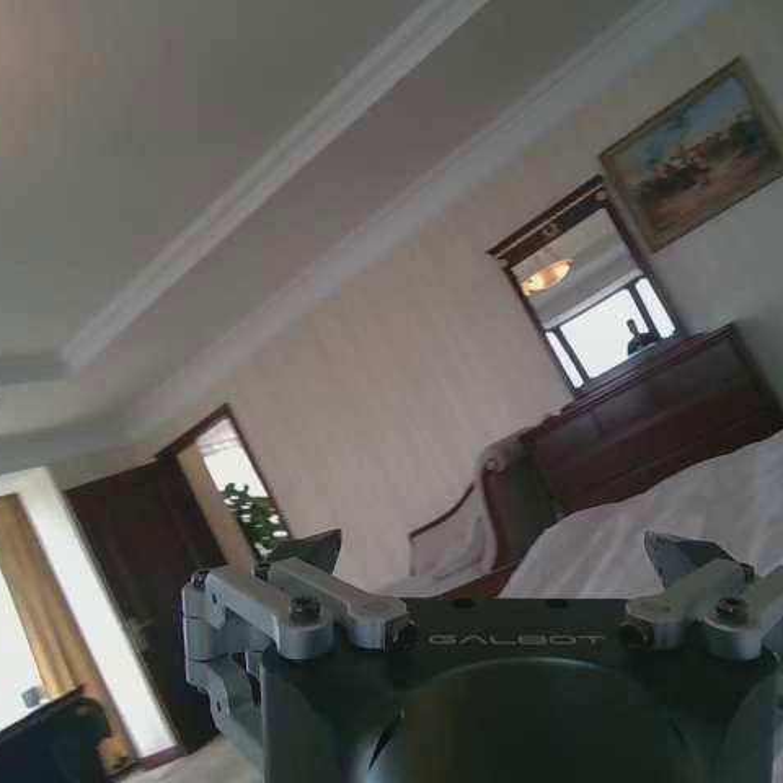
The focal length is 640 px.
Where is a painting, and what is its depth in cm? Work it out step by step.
Location: (698, 150)
Edges: (665, 109), (726, 209)
Size in the image = √((726 − 665)² + (209 − 109)²) = 117 px
True size ≈ 59.3 cm
Distance = focal length × true size / size in the image = 640 × 59.3 / 117 = 324.4 cm
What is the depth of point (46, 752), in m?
2.582
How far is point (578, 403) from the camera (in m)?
3.095
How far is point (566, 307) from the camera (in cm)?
348.7
